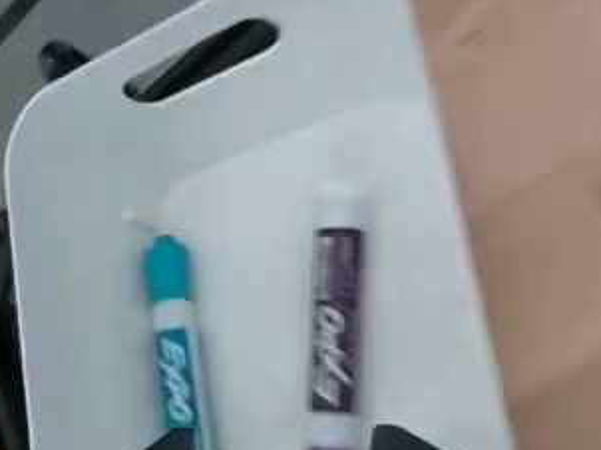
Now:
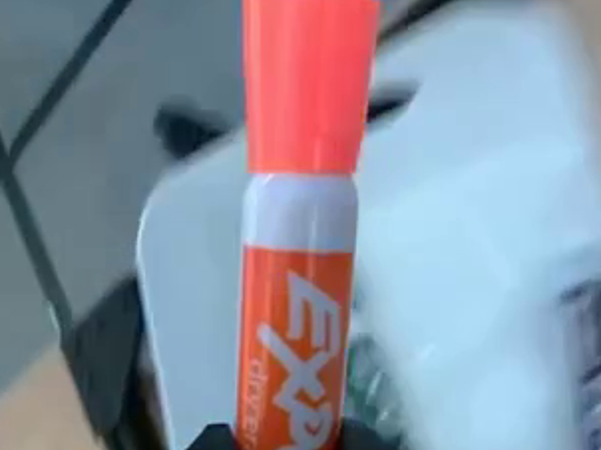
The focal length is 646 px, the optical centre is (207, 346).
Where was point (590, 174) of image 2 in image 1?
[429, 137]
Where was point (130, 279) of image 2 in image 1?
[2, 210]
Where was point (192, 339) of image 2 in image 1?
[53, 261]
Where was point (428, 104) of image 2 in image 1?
[287, 50]
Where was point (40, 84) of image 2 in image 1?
out of view
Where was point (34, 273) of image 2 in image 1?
out of view
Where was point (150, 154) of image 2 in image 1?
hidden
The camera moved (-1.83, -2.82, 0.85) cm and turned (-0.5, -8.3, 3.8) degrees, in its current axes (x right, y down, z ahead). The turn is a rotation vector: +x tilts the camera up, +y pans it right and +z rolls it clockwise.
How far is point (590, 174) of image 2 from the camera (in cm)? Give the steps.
Match in image 1: (429, 137)
Lens distortion: small
Corrected for the turn = (429, 137) rotated by (0.5, 8.3, -3.8) degrees = (525, 99)
Disparity in y = 99 - 174 = -75 px
Pixels from centre = 99 - 346 = -247 px
Depth = (focal length × move down - pixels from centre × move ahead) / disparity = (646 × (-2.82) - (-247) × 0.85) / (-75) = (-1821.72 - (-209.95)) / (-75) = -1611.77 / (-75) = 21.5 cm
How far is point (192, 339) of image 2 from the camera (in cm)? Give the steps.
Match in image 1: (53, 261)
Lens distortion: small
Corrected for the turn = (53, 261) rotated by (0.5, 8.3, -3.8) degrees = (144, 264)
Disparity in y = 264 - 339 = -75 px
Pixels from centre = 264 - 346 = -82 px
Depth = (focal length × move down - pixels from centre × move ahead) / disparity = (646 × (-2.82) - (-82) × 0.85) / (-75) = (-1821.72 - (-69.7)) / (-75) = -1752.02 / (-75) = 23.4 cm
